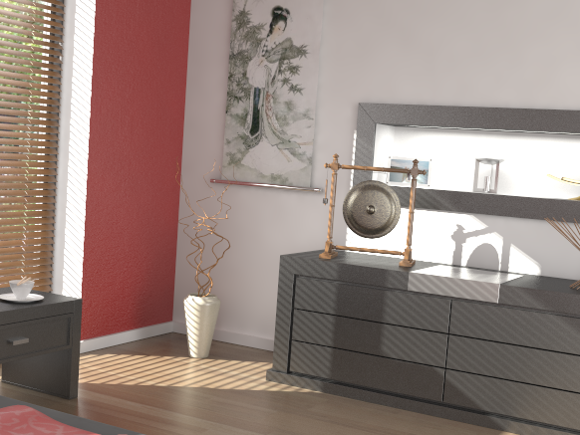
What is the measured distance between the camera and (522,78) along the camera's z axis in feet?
13.7

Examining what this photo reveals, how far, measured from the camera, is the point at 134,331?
484cm

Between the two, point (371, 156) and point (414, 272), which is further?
point (371, 156)

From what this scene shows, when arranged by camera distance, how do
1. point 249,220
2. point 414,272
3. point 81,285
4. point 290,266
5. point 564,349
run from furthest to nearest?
1. point 249,220
2. point 81,285
3. point 290,266
4. point 414,272
5. point 564,349

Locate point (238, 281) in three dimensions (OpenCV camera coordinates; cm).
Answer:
(-29, 36, 495)

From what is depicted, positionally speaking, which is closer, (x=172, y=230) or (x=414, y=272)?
(x=414, y=272)

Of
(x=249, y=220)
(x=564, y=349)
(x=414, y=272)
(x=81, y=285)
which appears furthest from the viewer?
(x=249, y=220)

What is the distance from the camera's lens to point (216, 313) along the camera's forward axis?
14.9ft

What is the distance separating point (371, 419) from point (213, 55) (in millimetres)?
2322

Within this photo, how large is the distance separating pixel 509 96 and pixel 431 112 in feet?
1.27

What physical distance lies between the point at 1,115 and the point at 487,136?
240cm

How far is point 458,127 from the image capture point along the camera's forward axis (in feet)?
14.4

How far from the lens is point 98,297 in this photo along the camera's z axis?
4.58 metres

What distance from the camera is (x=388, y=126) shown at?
15.3 ft

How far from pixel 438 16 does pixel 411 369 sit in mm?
1732

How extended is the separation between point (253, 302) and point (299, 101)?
3.73 feet

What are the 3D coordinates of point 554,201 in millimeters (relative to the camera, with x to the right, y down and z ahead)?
(1217, -73, 4088)

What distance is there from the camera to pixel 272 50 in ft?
15.7

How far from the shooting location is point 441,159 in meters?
4.62

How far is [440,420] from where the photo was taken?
375cm

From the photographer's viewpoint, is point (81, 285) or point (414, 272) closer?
point (414, 272)

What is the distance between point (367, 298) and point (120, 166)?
155cm

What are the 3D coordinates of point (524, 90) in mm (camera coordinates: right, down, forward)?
(1096, -596, 4161)
